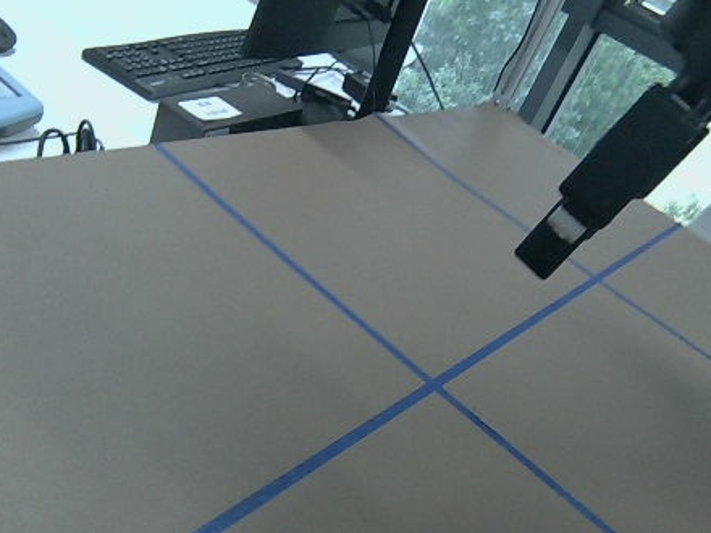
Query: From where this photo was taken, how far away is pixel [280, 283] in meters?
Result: 0.670 metres from the camera.
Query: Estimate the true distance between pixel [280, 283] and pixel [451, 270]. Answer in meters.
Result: Close to 0.209 metres.
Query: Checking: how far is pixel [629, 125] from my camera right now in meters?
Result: About 0.341 metres.
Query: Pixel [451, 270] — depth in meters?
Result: Roughly 0.793 metres.
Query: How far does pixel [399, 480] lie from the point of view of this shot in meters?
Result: The camera is 0.532 metres from pixel [399, 480].
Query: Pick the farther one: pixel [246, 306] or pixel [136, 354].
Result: I think pixel [246, 306].
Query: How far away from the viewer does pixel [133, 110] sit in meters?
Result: Somewhere near 1.099 metres.
